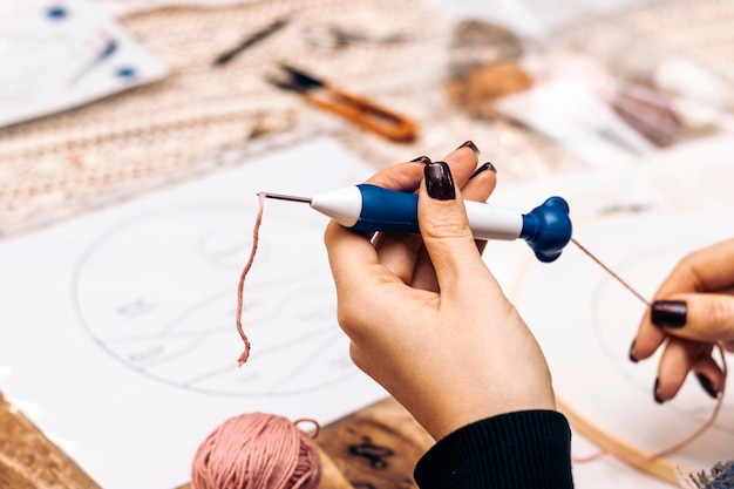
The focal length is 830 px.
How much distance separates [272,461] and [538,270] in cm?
32

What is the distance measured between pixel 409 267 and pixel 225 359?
0.63ft

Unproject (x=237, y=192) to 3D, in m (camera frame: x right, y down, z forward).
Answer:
(-0.12, -0.05, 0.79)

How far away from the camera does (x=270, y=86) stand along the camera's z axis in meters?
0.94

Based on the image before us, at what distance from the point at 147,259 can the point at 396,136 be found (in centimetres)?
30

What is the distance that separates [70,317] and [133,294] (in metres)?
0.05

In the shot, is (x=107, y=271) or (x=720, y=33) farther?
(x=720, y=33)

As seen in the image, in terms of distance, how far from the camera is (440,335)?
0.44 meters

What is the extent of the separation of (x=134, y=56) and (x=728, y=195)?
67 centimetres

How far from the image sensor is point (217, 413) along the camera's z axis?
0.60m

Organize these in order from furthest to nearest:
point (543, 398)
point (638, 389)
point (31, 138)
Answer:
point (31, 138) → point (638, 389) → point (543, 398)

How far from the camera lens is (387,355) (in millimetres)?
450

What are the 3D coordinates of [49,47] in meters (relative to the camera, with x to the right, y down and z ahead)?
(-0.35, -0.22, 0.92)

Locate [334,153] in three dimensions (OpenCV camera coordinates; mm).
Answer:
(-33, -95, 857)

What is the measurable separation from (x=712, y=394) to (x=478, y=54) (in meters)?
0.50

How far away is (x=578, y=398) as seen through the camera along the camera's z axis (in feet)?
2.07

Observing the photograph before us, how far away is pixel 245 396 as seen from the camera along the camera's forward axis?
2.00ft

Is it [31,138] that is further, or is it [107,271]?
[31,138]

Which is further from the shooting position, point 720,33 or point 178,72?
point 720,33

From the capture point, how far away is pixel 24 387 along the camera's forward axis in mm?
591

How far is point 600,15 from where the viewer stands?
3.48 feet

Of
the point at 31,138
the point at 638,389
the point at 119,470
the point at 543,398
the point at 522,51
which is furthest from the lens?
the point at 522,51

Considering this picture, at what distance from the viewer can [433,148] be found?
89 cm
